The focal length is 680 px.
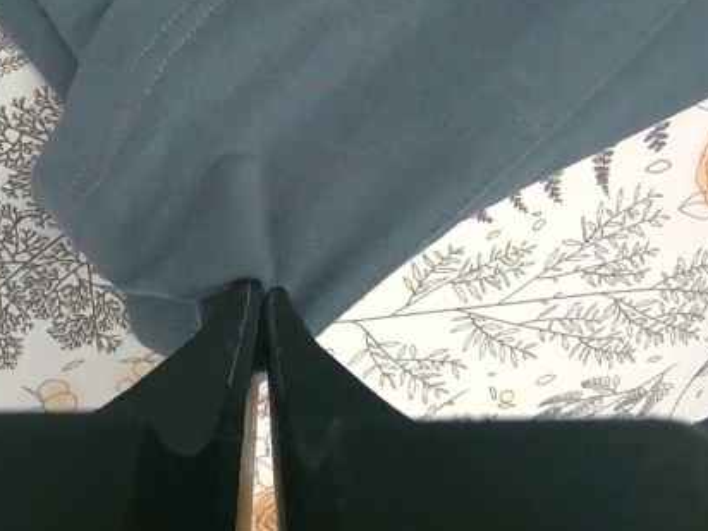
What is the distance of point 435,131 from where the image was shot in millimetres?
196

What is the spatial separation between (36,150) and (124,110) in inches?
1.29

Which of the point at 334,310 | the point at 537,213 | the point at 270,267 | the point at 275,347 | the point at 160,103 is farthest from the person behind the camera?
the point at 537,213

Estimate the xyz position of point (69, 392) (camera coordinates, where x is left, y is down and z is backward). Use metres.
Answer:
(0.095, 0.043, -0.219)

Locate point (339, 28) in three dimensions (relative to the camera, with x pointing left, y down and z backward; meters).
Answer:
(0.004, -0.064, -0.178)

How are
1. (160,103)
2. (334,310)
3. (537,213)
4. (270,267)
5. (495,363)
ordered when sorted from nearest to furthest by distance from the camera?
(160,103)
(270,267)
(334,310)
(537,213)
(495,363)

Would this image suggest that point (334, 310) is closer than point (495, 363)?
Yes

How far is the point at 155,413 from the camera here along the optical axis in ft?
0.254

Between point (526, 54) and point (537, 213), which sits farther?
point (537, 213)

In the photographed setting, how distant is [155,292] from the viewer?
19.3cm

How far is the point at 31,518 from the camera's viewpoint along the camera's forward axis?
2.9cm

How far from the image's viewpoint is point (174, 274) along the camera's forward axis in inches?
7.47

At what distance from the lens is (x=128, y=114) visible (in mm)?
170

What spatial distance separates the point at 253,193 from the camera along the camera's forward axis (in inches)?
7.41

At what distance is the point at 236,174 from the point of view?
0.185 meters

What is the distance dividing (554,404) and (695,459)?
10.31 inches

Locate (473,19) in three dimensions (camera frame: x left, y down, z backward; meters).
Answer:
(-0.033, -0.069, -0.189)

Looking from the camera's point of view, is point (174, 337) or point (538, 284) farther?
point (538, 284)

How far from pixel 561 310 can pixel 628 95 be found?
0.084m

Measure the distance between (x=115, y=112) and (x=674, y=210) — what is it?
19.8 cm

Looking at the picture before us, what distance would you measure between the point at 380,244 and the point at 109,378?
102mm

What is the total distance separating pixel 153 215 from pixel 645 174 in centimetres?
16.9

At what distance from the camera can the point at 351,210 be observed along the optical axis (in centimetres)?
19.8
